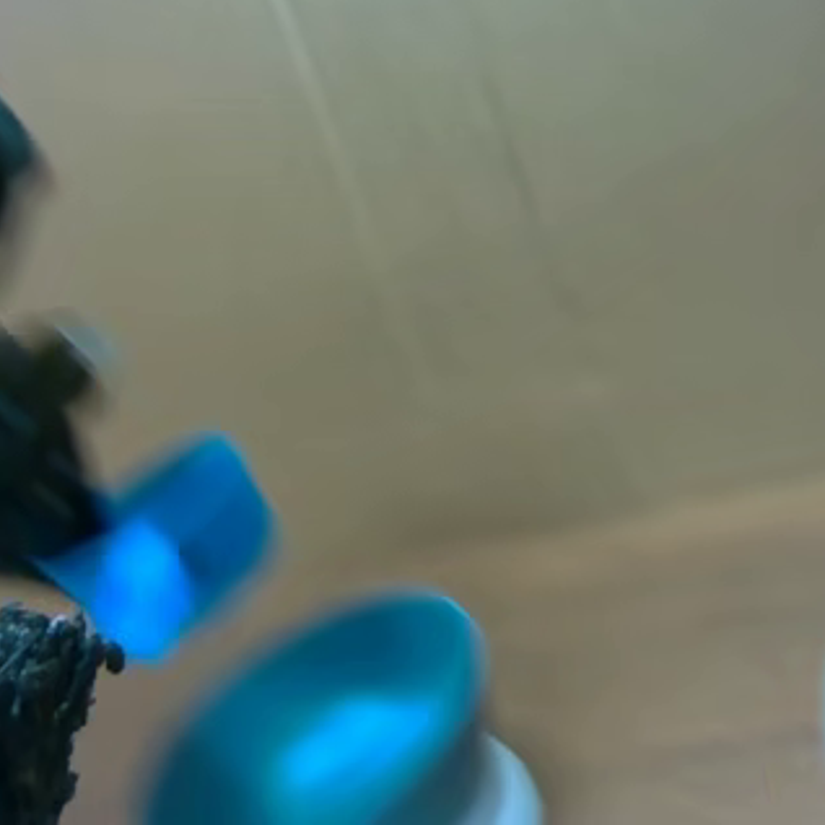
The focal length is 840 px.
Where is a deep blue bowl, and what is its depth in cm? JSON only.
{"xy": [335, 738], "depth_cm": 45.8}
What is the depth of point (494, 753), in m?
0.382
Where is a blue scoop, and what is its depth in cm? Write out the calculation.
Location: (151, 577)
Edges: (121, 490), (224, 597)
Size in pixels = sqrt((224 - 121)^2 + (597 - 490)^2) = 149 px
Physical size: about 6.2 cm
Depth = focal length * physical size / size in pixels = 840 * 6.2 / 149 = 35.0 cm
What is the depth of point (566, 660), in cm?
54.2
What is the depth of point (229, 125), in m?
0.683
